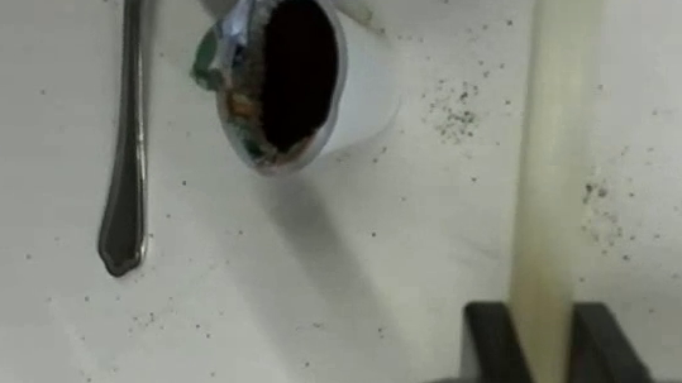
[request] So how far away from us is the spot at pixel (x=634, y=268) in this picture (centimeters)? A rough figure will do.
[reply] 26 cm
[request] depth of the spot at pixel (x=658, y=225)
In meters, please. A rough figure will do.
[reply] 0.26 m
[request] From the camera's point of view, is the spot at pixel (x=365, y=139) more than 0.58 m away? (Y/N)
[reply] N
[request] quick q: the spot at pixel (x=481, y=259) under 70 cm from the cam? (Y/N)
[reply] Y
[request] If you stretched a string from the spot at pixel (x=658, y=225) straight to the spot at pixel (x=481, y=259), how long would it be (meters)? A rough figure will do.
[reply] 0.05 m
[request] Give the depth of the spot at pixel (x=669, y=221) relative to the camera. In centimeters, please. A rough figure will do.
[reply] 26 cm
